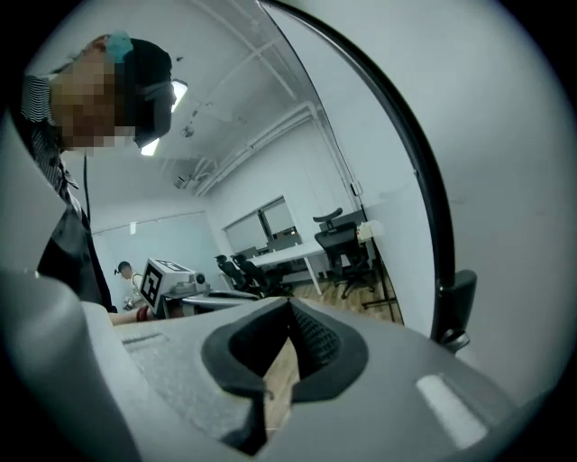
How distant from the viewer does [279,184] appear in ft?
8.931

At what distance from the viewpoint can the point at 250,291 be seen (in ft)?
9.948

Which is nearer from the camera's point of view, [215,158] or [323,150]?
[323,150]

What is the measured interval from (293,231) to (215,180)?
7.641 feet

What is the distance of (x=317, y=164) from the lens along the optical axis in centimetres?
234.7

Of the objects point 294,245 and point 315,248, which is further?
point 294,245

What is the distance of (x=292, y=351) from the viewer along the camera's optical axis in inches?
45.83

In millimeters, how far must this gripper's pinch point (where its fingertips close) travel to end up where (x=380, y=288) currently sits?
2021

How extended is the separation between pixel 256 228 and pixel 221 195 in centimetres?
139.4

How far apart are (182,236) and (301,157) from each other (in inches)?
124.76

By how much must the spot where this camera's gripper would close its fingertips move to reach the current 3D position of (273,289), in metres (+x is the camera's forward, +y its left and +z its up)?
(2.460, 0.306, -1.112)

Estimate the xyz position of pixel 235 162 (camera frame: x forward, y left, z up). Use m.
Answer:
(2.758, 1.196, 1.496)

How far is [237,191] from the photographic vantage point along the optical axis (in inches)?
126.47

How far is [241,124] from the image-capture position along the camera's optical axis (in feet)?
8.011

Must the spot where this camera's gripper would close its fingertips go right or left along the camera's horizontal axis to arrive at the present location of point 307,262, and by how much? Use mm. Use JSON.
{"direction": "right", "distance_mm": 289}

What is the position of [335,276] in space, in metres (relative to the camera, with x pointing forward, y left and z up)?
(2.380, -0.851, -0.856)

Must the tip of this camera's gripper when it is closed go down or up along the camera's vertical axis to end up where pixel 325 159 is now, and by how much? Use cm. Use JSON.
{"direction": "up", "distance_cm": 133.0}

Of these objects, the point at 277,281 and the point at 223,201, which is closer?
the point at 277,281

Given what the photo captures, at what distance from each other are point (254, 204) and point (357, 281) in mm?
2576

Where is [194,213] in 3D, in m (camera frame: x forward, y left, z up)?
(3.187, 2.515, 0.441)

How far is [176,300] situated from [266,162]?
3.058 metres

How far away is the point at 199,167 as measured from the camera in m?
2.883

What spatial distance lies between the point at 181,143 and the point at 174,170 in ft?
3.204

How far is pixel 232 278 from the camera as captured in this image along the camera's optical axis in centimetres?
275.4

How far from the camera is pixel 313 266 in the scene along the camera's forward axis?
2.672m
